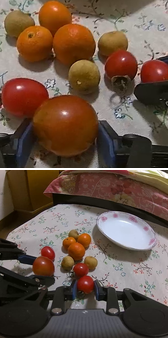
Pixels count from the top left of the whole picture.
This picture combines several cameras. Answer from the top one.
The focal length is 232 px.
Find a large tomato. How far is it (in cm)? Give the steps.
Pixel: (65, 126)
Edge pixels: (35, 133), (97, 118)
Size in pixels = sqrt((97 - 35)^2 + (133 - 118)^2) = 64 px
Actual size: about 4.0 cm
Depth = focal length * actual size / size in pixels = 232 * 4.0 / 64 = 14.5 cm
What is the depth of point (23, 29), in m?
0.21
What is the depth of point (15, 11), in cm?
21.4
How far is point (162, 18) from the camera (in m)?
0.25
